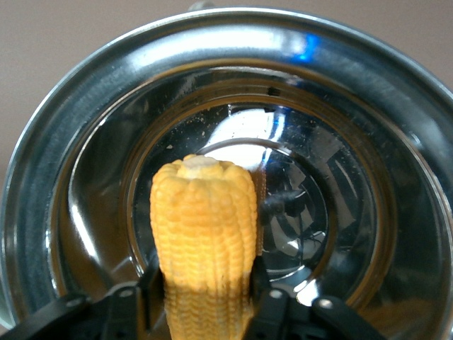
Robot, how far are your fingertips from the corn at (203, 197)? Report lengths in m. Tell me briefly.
Approximately 0.070 metres.
